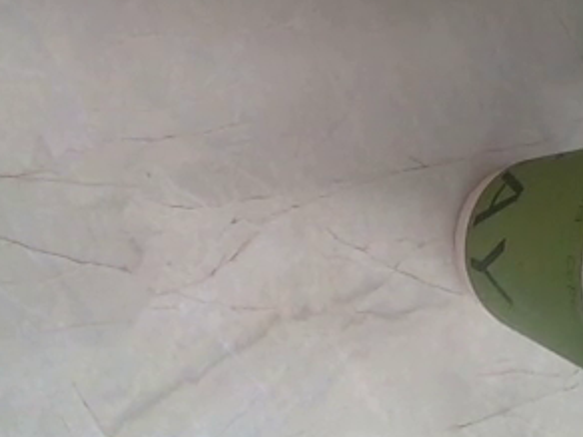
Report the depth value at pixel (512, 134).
about 30.7 cm

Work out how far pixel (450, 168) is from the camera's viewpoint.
about 29.7 cm

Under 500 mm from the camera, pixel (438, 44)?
yep

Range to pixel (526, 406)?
about 31.4 cm

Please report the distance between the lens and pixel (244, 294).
about 27.0 cm

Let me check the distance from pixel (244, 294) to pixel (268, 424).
about 4.5 cm

